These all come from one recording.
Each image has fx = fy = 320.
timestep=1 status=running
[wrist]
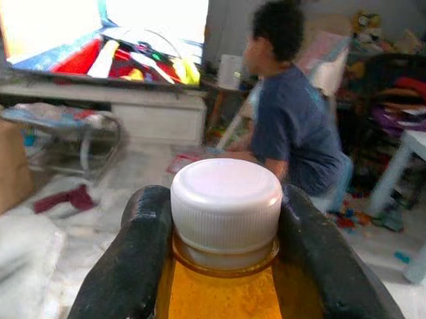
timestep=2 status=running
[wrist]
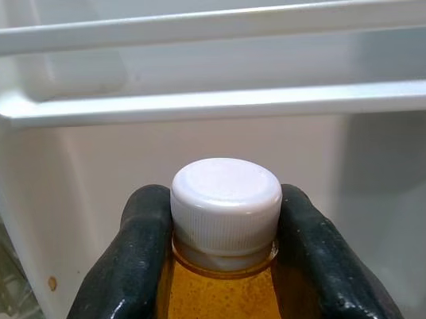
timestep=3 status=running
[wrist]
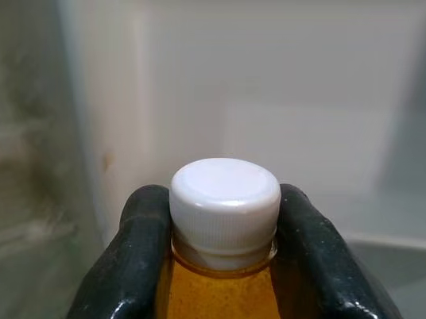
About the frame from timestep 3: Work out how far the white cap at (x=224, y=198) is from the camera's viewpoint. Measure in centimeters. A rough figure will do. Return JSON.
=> {"result_cm": 7}
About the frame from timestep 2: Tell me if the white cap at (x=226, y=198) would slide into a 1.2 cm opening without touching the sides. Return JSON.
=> {"result": false}
